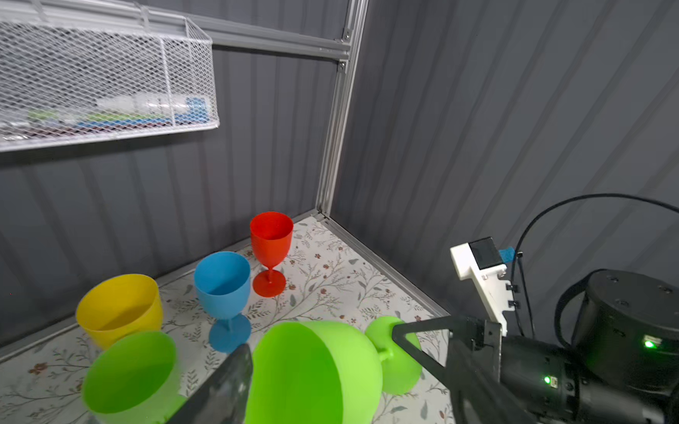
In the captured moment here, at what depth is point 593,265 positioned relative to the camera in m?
0.45

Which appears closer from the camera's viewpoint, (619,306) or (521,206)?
(619,306)

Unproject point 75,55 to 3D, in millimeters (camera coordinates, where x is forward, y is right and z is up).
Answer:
(304, -300, 167)

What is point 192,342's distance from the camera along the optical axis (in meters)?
0.49

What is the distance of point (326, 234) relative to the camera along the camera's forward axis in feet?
2.56

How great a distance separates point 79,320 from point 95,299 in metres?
0.04

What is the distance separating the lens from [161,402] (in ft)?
0.98

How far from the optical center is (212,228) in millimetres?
642

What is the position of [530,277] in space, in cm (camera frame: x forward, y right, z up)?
(52.6, 39.8, -12.8)

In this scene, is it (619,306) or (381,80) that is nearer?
(619,306)

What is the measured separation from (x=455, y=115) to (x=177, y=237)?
64.9 centimetres

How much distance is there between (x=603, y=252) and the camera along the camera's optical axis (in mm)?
433

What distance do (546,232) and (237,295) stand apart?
0.56m

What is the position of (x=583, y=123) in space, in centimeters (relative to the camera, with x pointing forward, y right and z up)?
(40.0, 39.3, 13.3)

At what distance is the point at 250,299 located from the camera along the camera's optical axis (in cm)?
57.4

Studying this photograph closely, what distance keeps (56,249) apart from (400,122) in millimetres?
688

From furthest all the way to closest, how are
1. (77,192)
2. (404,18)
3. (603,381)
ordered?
1. (404,18)
2. (77,192)
3. (603,381)

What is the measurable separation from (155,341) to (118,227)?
264 mm

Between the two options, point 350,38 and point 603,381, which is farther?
point 350,38

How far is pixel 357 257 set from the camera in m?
0.73

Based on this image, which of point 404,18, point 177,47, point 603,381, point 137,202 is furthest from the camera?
point 404,18

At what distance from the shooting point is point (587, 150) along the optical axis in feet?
1.33

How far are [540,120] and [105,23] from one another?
65.0 cm
